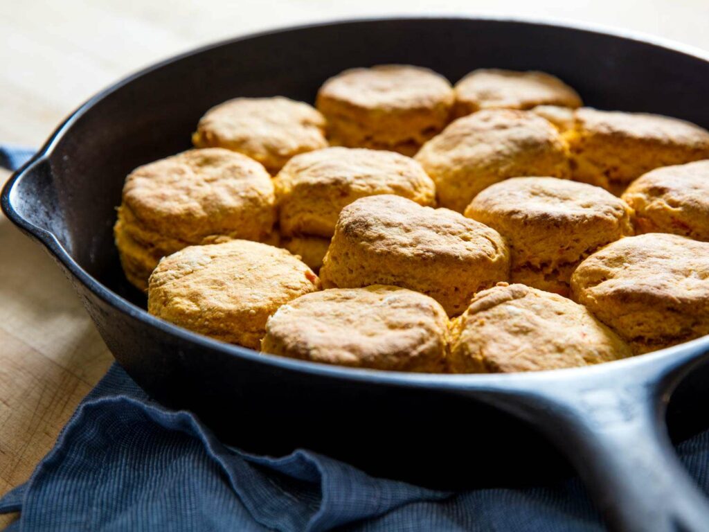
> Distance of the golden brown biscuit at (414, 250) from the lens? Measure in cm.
37.8
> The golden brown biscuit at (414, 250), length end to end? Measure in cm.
5.9
